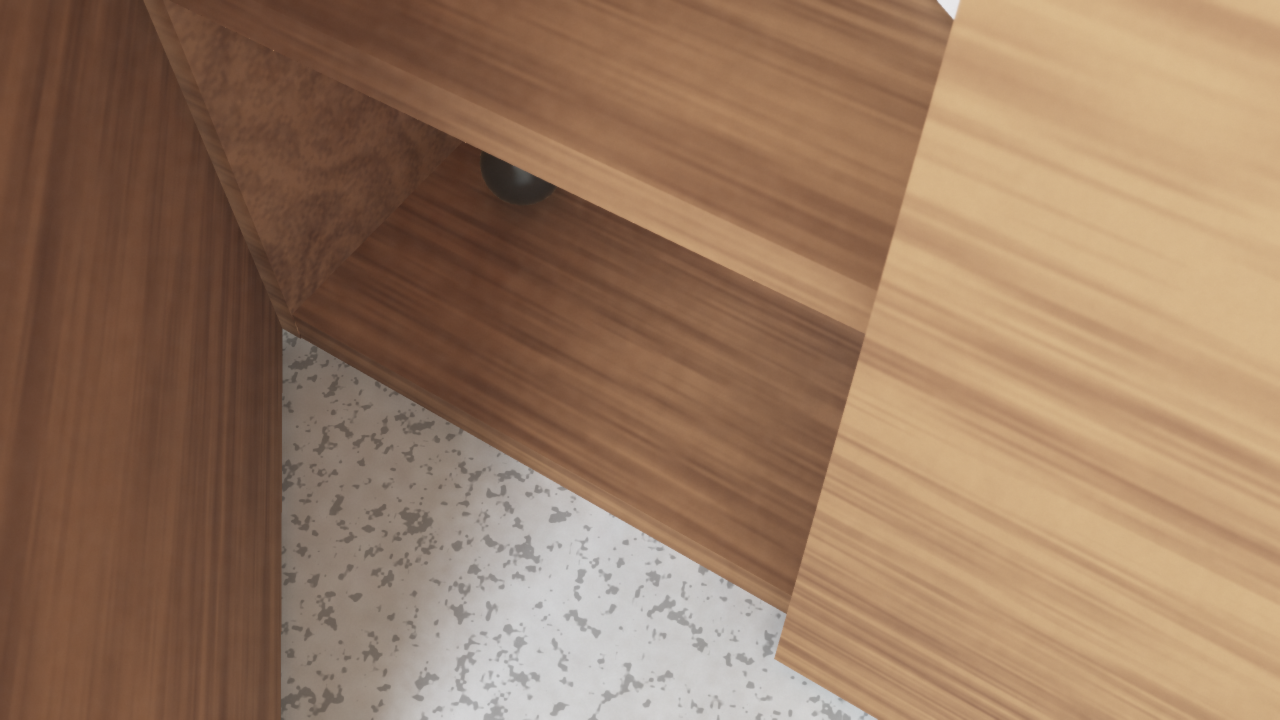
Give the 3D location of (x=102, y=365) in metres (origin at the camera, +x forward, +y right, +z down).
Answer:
(0.223, -0.103, 0.001)

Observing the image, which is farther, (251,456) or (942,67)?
(251,456)

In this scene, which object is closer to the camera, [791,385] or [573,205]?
[791,385]

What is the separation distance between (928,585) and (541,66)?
13.9cm

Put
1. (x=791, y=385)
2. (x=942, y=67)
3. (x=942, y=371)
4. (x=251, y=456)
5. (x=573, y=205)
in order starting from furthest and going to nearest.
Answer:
1. (x=573, y=205)
2. (x=791, y=385)
3. (x=251, y=456)
4. (x=942, y=371)
5. (x=942, y=67)

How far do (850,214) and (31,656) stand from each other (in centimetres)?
15.9

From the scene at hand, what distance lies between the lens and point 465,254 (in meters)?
0.402

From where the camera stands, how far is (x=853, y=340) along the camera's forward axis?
38.2 cm

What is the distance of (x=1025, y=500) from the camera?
21.1 centimetres

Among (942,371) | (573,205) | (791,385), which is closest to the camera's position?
(942,371)

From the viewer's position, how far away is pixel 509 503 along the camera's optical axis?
363 mm

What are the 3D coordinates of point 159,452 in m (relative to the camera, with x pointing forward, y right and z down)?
(0.250, -0.103, 0.020)

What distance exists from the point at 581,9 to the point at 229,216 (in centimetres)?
14.0

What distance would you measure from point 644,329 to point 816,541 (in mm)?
134

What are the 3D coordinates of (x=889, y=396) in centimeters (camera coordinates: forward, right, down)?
(21.1, 4.5, 0.7)

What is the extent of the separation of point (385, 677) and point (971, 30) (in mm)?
255

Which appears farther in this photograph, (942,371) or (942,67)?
(942,371)

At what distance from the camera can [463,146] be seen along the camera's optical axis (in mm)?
431

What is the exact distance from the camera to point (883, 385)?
209 mm

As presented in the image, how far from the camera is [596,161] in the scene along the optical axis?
234 mm

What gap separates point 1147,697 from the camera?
0.777ft

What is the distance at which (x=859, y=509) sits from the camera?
0.806 ft

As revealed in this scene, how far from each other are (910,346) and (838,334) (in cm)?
18.8
